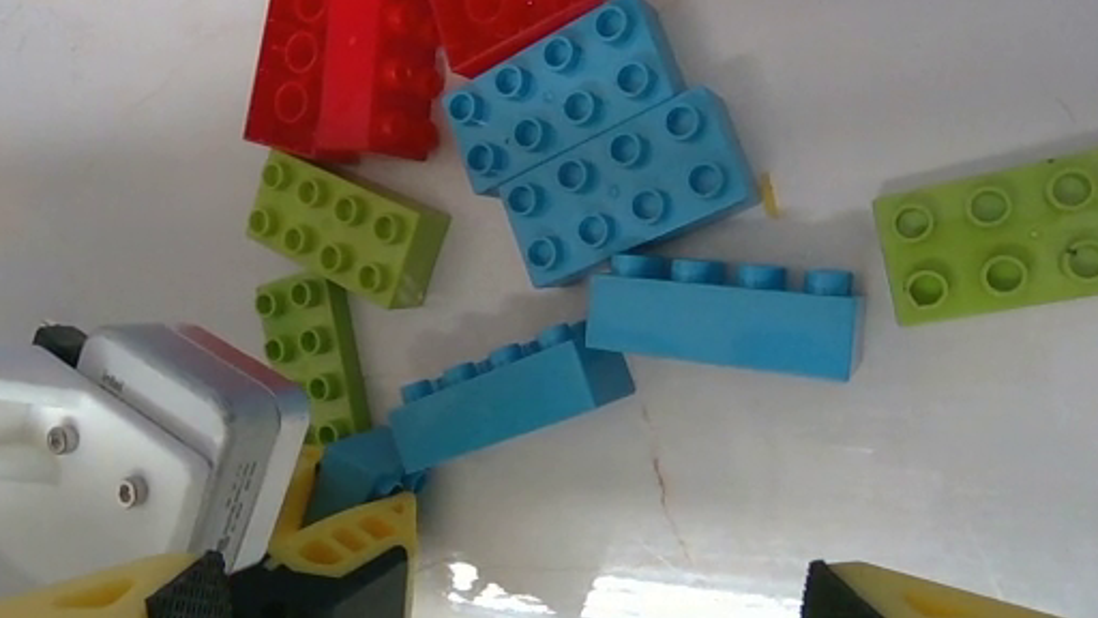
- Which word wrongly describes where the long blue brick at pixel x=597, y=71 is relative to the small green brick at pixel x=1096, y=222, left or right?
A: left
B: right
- B
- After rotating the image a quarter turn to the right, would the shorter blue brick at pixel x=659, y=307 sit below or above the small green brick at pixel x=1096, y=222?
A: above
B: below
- A
